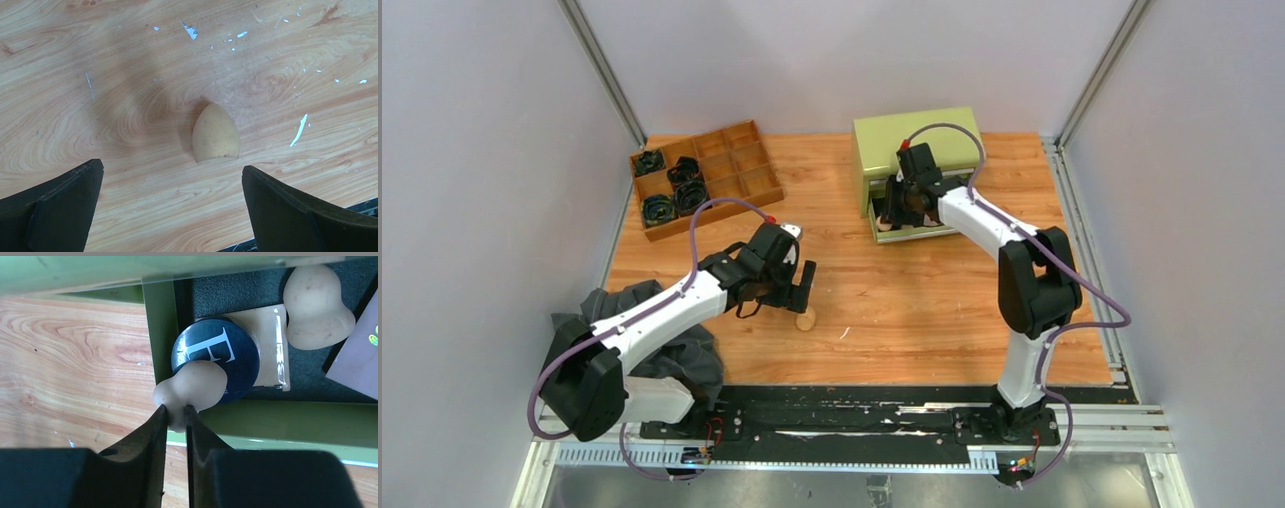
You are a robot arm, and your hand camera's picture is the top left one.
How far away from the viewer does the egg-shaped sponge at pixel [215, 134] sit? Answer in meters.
0.189

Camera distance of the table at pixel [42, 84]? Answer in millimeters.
197

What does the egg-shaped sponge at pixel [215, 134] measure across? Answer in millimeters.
36

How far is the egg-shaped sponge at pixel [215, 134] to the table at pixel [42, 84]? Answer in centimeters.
14.5

